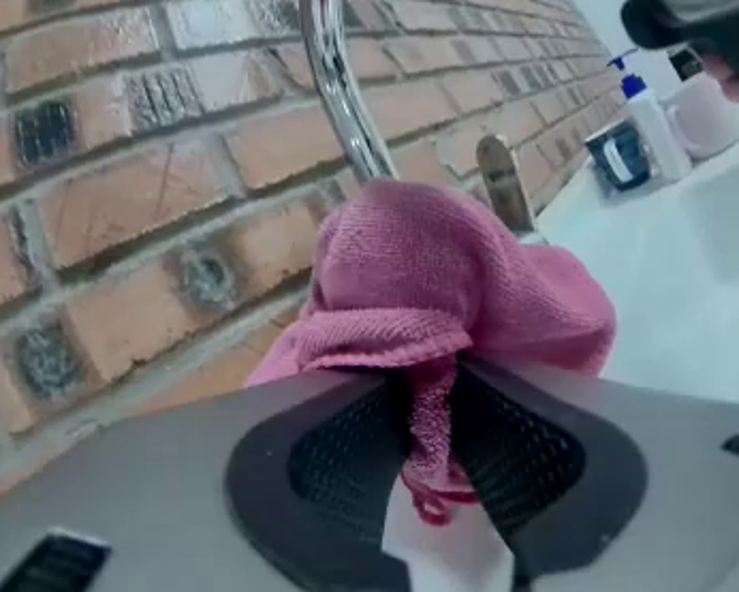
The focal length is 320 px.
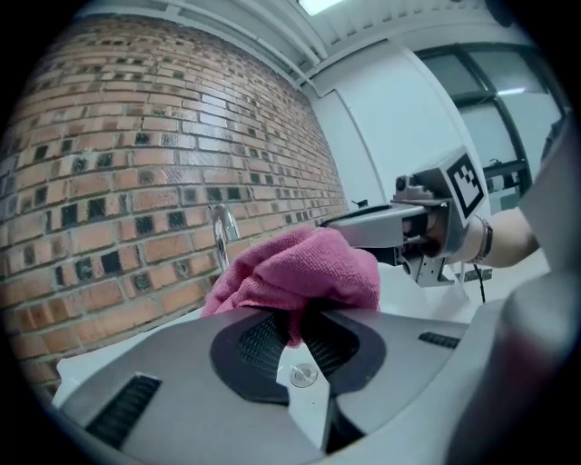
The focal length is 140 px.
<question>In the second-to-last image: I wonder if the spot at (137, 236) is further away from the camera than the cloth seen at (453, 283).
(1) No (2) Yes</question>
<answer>(2)</answer>
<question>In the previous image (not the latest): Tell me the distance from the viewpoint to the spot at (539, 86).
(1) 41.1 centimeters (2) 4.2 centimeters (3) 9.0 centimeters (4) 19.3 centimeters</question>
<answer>(1)</answer>
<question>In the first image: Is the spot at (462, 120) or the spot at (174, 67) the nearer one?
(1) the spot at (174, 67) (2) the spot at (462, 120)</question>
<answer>(1)</answer>
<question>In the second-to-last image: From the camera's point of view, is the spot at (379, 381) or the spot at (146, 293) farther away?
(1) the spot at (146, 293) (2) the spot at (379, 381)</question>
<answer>(1)</answer>
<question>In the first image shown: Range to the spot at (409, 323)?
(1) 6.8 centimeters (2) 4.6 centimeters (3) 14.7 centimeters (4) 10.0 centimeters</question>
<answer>(4)</answer>
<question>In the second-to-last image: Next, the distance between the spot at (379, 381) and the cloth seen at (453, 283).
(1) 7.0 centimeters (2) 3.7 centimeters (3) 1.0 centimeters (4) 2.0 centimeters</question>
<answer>(2)</answer>
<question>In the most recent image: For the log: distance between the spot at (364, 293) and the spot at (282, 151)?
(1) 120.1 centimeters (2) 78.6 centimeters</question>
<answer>(2)</answer>
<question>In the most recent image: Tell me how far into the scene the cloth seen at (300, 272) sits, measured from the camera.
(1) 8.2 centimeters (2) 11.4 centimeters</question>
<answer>(1)</answer>
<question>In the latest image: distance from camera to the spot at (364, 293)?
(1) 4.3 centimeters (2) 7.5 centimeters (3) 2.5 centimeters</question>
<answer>(2)</answer>
